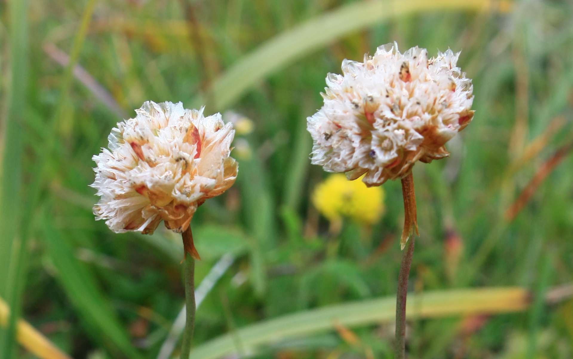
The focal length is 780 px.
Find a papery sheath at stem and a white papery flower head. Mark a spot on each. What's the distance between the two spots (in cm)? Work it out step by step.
Papery sheath at stem: at (408, 210), depth ≈ 9.8 cm
White papery flower head: at (389, 114), depth ≈ 10.0 cm
Offset across the image ≈ 1.2 cm
Depth offset = 10.0 - 9.8 = 0.2 cm
Straight-line distance = √(offset across the image² + depth offset²) = √(1.2² + 0.2²) = 1.2 cm
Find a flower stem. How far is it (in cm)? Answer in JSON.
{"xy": [404, 263], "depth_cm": 9.7}
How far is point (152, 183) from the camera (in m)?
0.099
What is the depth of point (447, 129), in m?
0.099
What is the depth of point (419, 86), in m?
0.103
